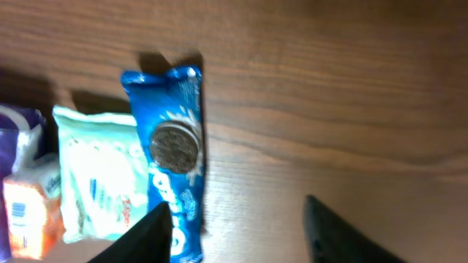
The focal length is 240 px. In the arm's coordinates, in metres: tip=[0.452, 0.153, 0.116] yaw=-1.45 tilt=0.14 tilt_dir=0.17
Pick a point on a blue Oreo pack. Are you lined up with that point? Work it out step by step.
Blue Oreo pack: at (174, 168)
Spot straight below the gripper: (233, 131)
Error right in the picture ≈ -0.044 m
Error up in the picture ≈ -0.018 m
Picture right, in the arm's axes = (cos(yaw), sin(yaw)) = (cos(-1.45), sin(-1.45)) = (0.121, -0.993)
Picture up, in the arm's axes = (-sin(yaw), cos(yaw)) = (0.993, 0.121)
Move = error right × picture right + error up × picture up = -0.044 × (0.121, -0.993) + (-0.018) × (0.993, 0.121) = (-0.023, 0.042) m
Goal = tip + move = (0.452, 0.153) + (-0.023, 0.042) = (0.429, 0.195) m
Length of the move = √((-0.023)² + 0.042²) = 0.048 m
Lined up (within 0.02 m)? 0.048 ≥ 0.02, so no
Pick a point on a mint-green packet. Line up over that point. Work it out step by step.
Mint-green packet: at (96, 175)
Spot straight below the gripper: (233, 131)
Error right in the picture ≈ -0.111 m
Error up in the picture ≈ -0.030 m
Picture right, in the arm's axes = (cos(yaw), sin(yaw)) = (cos(-1.45), sin(-1.45)) = (0.121, -0.993)
Picture up, in the arm's axes = (-sin(yaw), cos(yaw)) = (0.993, 0.121)
Move = error right × picture right + error up × picture up = -0.111 × (0.121, -0.993) + (-0.030) × (0.993, 0.121) = (-0.043, 0.107) m
Goal = tip + move = (0.452, 0.153) + (-0.043, 0.107) = (0.409, 0.260) m
Length of the move = √((-0.043)² + 0.107²) = 0.115 m
Lined up before moving (within 0.02 m)? 0.115 ≥ 0.02, so no
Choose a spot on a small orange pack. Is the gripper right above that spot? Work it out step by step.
Small orange pack: at (26, 212)
Spot straight below the gripper: (233, 131)
Error right in the picture ≈ -0.160 m
Error up in the picture ≈ -0.053 m
Picture right, in the arm's axes = (cos(yaw), sin(yaw)) = (cos(-1.45), sin(-1.45)) = (0.121, -0.993)
Picture up, in the arm's axes = (-sin(yaw), cos(yaw)) = (0.993, 0.121)
Move = error right × picture right + error up × picture up = -0.160 × (0.121, -0.993) + (-0.053) × (0.993, 0.121) = (-0.072, 0.152) m
Goal = tip + move = (0.452, 0.153) + (-0.072, 0.152) = (0.380, 0.305) m
Length of the move = √((-0.072)² + 0.152²) = 0.168 m
Lined up (within 0.02 m)? 0.168 ≥ 0.02, so no
